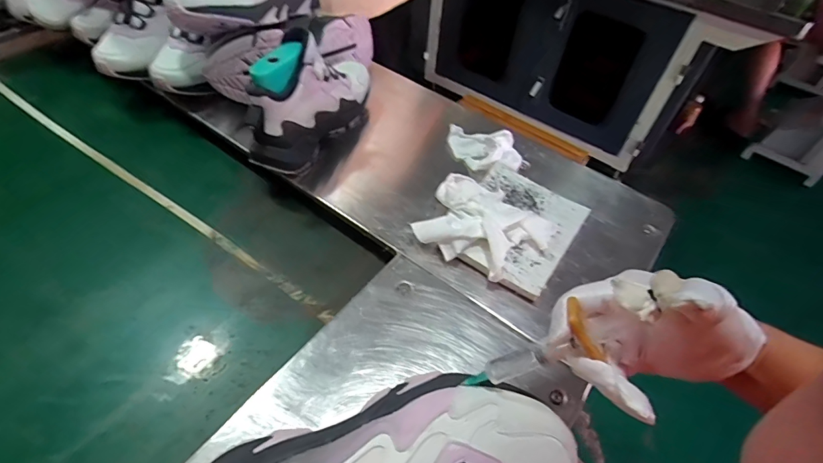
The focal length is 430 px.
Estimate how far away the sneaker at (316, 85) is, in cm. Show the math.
Edge pixels: (303, 17), (302, 171)
Actual size across the line of sight ≈ 21.3 cm
Apparent size = √((303 − 302)² + (171 − 17)²) = 154 px
Distance from the camera = focal length × actual size ÷ apparent size = 430 × 21.3 ÷ 154 = 59.5 cm
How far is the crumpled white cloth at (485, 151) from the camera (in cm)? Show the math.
Edge pixels: (449, 149), (521, 156)
Actual size across the line of sight ≈ 10.1 cm
Apparent size = √((521 − 449)² + (156 − 149)²) = 72 px
Distance from the camera = focal length × actual size ÷ apparent size = 430 × 10.1 ÷ 72 = 60.3 cm
